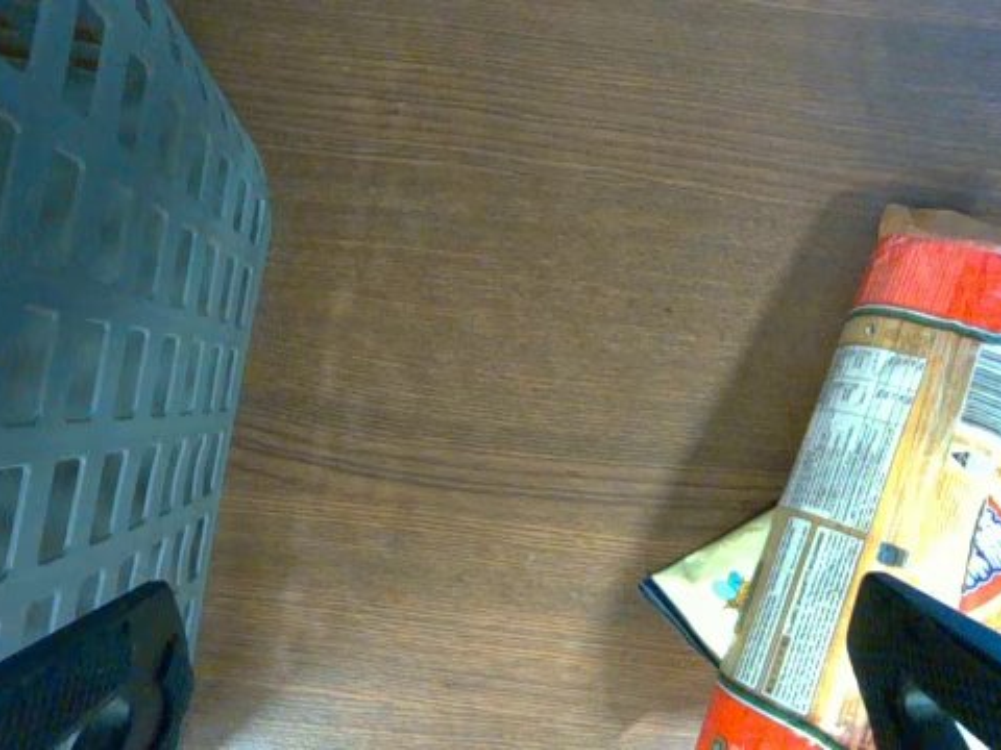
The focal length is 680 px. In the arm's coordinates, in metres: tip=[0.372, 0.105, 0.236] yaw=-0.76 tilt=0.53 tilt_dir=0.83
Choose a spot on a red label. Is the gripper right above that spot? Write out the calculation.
Red label: at (989, 288)
Spot straight below the gripper: (526, 479)
Offset right in the picture ~ 0.202 m
Offset up in the picture ~ 0.088 m
Picture right, in the arm's axes = (cos(yaw), sin(yaw)) = (cos(-0.76), sin(-0.76)) = (0.725, -0.689)
Picture up, in the arm's axes = (-sin(yaw), cos(yaw)) = (0.689, 0.725)
Move = offset right * picture right + offset up * picture up = 0.202 * (0.725, -0.689) + 0.088 * (0.689, 0.725) = (0.207, -0.075) m
Target = tip + move = (0.372, 0.105) + (0.207, -0.075) = (0.579, 0.030) m
Distance to move = sqrt(0.207**2 + (-0.075)**2) = 0.220 m
Lined up (within 0.02 m)? 0.220 >= 0.02, so no
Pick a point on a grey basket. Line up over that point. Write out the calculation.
Grey basket: at (63, 188)
Spot straight below the gripper: (526, 479)
Offset right in the picture ~ -0.112 m
Offset up in the picture ~ 0.084 m
Picture right, in the arm's axes = (cos(yaw), sin(yaw)) = (cos(-0.76), sin(-0.76)) = (0.725, -0.689)
Picture up, in the arm's axes = (-sin(yaw), cos(yaw)) = (0.689, 0.725)
Move = offset right * picture right + offset up * picture up = -0.112 * (0.725, -0.689) + 0.084 * (0.689, 0.725) = (-0.023, 0.138) m
Target = tip + move = (0.372, 0.105) + (-0.023, 0.138) = (0.349, 0.243) m
Distance to move = sqrt((-0.023)**2 + 0.138**2) = 0.140 m
Lined up before the move (within 0.02 m)? 0.140 >= 0.02, so no
